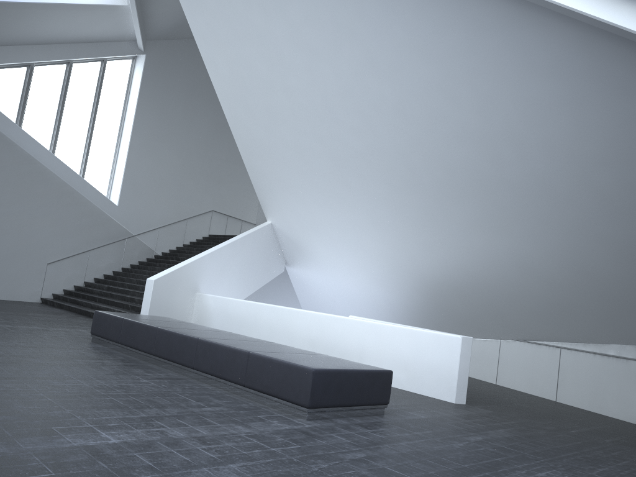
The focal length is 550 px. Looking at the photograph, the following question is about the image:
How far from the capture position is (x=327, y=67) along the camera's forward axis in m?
10.9

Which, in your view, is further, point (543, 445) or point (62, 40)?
point (62, 40)

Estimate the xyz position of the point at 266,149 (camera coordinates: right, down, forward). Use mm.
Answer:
(-1433, -2463, 15220)

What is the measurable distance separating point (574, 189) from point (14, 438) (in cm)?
799

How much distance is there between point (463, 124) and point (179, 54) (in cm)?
1628

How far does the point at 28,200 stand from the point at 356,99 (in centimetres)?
1172

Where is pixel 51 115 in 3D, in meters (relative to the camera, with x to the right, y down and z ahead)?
(-8.84, -4.10, 18.30)

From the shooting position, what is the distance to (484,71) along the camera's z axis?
8295mm

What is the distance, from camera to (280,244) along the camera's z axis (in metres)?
19.3

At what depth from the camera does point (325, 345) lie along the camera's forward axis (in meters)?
11.1

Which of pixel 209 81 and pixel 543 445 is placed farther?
pixel 209 81

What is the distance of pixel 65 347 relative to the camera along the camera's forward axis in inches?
350

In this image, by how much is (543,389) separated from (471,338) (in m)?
3.68

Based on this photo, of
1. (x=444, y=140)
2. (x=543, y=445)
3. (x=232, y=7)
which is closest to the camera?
(x=543, y=445)

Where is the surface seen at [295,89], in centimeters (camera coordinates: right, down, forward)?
(-49, -330, 1223)

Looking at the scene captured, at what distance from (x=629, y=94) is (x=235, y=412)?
616 cm

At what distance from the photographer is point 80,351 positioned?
341 inches

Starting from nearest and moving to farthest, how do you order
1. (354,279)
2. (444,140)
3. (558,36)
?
(558,36)
(444,140)
(354,279)

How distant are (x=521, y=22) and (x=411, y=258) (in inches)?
276

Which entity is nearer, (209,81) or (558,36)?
(558,36)

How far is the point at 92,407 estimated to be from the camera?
528cm

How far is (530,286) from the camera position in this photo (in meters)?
10.9

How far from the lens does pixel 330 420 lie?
246 inches
